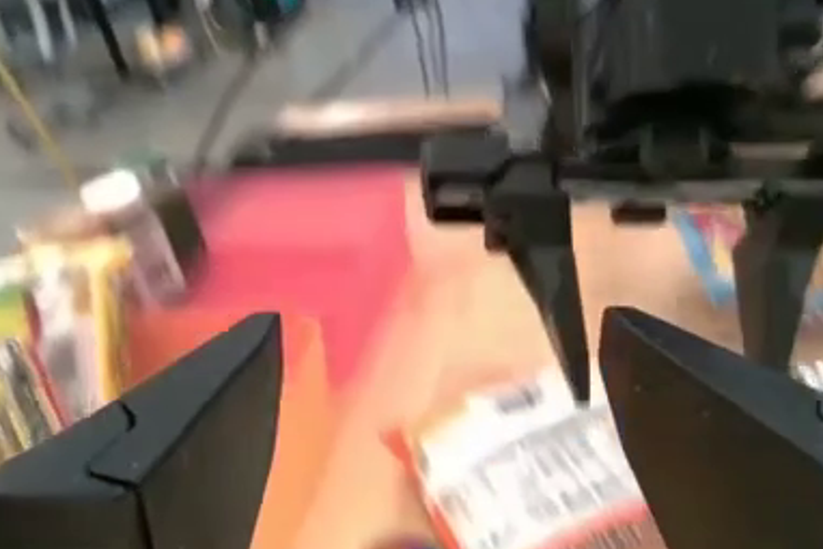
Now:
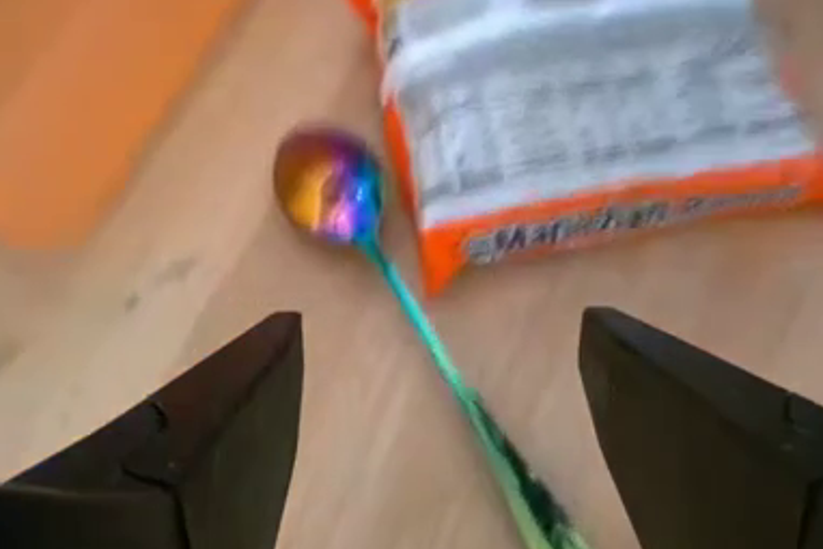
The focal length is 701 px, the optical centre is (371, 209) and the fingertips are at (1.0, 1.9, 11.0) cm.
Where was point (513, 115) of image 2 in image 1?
[514, 489]
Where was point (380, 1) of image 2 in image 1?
[410, 441]
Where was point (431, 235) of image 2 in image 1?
out of view
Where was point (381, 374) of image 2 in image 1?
out of view
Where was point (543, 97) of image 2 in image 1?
[529, 474]
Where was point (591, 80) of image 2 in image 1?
[554, 456]
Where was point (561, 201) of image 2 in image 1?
[565, 535]
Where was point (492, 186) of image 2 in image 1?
[514, 538]
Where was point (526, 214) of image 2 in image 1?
out of view
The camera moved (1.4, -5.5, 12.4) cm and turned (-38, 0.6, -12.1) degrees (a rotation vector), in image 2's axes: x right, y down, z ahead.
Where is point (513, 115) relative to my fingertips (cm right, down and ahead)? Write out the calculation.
Match in image 1: (514, 489)
Lens distortion: small
Corrected for the turn = (514, 489) rotated by (38, -0.6, 12.1) degrees = (490, 31)
Disparity in y = 31 − 115 = -84 px
Pixels from centre = 31 − 209 = -178 px
Depth = (focal length × move down − pixels from centre × move ahead) / disparity = (701 × (-5.5) − (-178) × 12.4) / (-84) = (-3855.5 − (-2207.2)) / (-84) = -1648.3 / (-84) = 19.6 cm
Right of the camera = (x − centre x) × depth / focal length = (513 − 371) × 19.6 / 701 = 4.0 cm
Down from the camera = (y − centre y) × depth / focal length = (115 − 209) × 19.6 / 701 = -2.6 cm
Offset = (right, down, depth) − fingertips = (4.0, -2.6, 19.6) − (1.0, 1.9, 11.0) = (3.0, -4.5, 8.6) cm
Between the fingers? no
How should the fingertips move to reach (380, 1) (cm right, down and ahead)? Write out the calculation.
Match in image 1: (410, 441)
Lens distortion: small, but the point shifts too little to triangulate reliably
Estimated depth ≈ 23.5 cm
Right of the camera = (x − centre x) × depth / focal length = (380 − 371) × 23.5 / 701 = 0.3 cm
Down from the camera = (y − centre y) × depth / focal length = (1 − 209) × 23.5 / 701 = -7.0 cm
Offset = (right, down, depth) − fingertips = (0.3, -7.0, 23.5) − (1.0, 1.9, 11.0) = (-0.7, -8.9, 12.5) cm
Between the fingers? no
